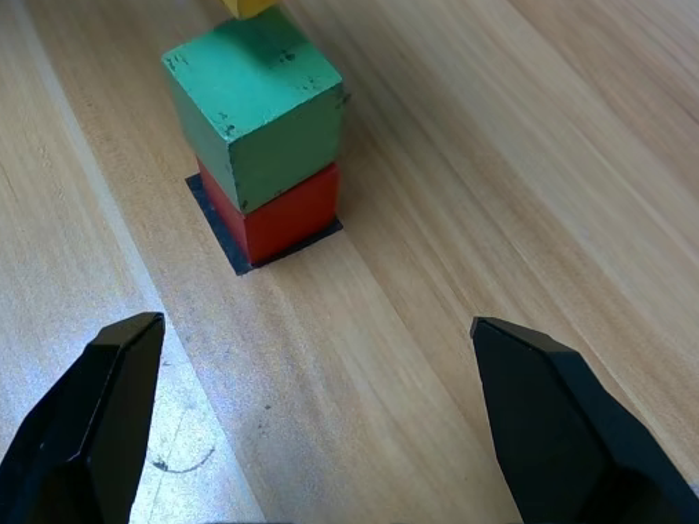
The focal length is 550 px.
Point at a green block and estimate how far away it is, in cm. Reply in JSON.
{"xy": [257, 93], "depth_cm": 16.0}
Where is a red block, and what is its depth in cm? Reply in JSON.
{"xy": [294, 217], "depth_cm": 20.9}
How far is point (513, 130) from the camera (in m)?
0.25
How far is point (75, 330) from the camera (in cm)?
21.7
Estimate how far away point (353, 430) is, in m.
0.20
